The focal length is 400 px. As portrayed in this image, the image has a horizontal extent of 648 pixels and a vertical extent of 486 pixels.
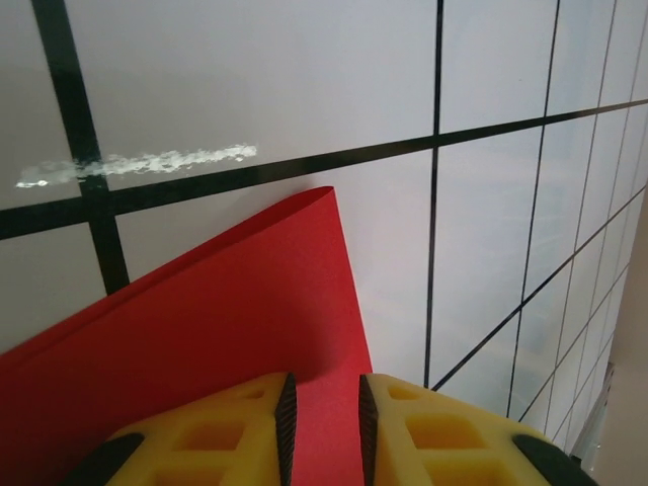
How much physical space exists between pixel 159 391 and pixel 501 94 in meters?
0.154

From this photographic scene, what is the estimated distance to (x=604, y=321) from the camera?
0.465 meters

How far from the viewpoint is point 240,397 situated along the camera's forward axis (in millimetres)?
77

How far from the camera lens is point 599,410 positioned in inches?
23.96

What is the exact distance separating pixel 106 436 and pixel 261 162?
56mm

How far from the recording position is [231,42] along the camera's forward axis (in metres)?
0.072

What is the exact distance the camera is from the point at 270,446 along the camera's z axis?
0.063 m

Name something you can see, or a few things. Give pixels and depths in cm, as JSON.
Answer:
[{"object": "red paper", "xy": [223, 324], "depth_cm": 7.7}, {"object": "white gridded table", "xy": [253, 81], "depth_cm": 7.7}]

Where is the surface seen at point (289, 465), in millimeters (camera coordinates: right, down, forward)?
(-7, 46, 84)

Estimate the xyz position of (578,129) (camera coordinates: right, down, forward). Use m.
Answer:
(0.152, -0.069, 0.234)

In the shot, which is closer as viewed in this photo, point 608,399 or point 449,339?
point 449,339

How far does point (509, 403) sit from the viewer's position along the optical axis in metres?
0.249

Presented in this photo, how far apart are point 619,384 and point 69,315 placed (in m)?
0.809

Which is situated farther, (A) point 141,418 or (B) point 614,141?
(B) point 614,141

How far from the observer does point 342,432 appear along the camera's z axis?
0.110 metres

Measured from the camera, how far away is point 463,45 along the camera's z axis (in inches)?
5.00

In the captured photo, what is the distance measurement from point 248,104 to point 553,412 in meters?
0.393

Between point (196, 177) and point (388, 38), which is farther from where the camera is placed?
point (388, 38)
